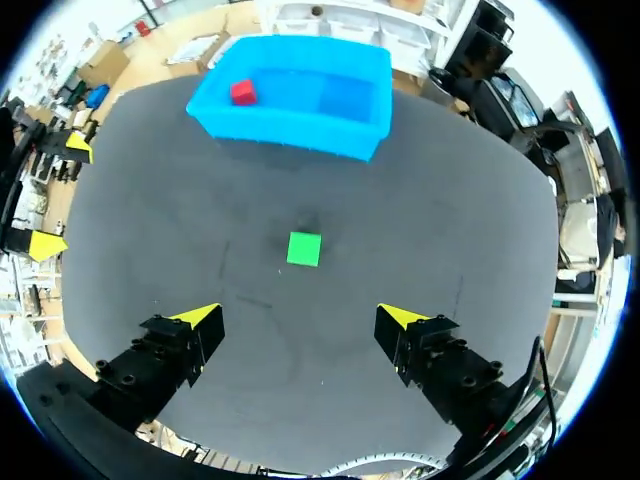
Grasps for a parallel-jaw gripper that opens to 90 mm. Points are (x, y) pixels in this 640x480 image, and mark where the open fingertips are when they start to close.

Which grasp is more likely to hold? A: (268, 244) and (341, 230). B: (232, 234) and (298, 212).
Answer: A

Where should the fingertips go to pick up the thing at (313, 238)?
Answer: [[281, 246], [329, 253]]

